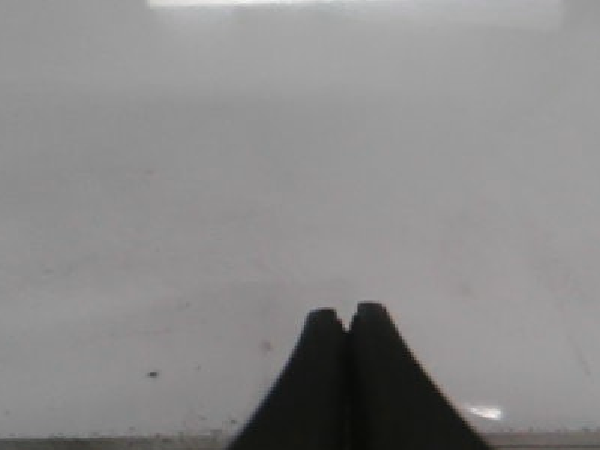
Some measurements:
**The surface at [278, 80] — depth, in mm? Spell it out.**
One hundred seventy-two millimetres

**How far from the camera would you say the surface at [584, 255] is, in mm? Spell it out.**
One hundred sixty-three millimetres

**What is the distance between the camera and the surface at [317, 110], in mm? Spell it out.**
One hundred seventy-one millimetres

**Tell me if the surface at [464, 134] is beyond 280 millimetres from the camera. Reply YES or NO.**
NO

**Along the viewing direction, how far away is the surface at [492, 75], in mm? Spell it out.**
One hundred sixty-nine millimetres

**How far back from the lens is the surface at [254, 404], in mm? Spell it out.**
One hundred sixty-six millimetres

